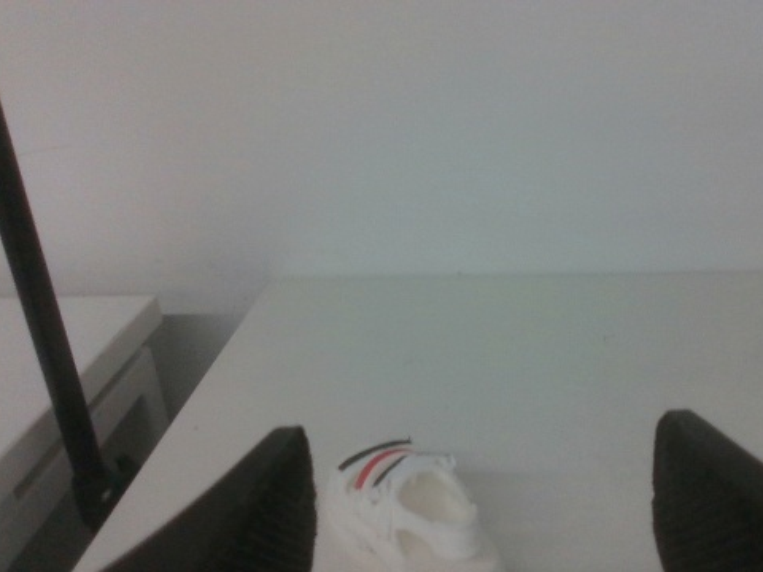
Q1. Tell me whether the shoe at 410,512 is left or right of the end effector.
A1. left

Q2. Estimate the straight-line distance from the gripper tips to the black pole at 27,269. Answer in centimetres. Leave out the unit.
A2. 41.3

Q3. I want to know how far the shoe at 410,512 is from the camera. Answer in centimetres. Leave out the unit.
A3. 31.9

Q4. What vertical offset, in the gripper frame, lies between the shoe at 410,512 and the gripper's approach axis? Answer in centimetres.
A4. 13.5 down

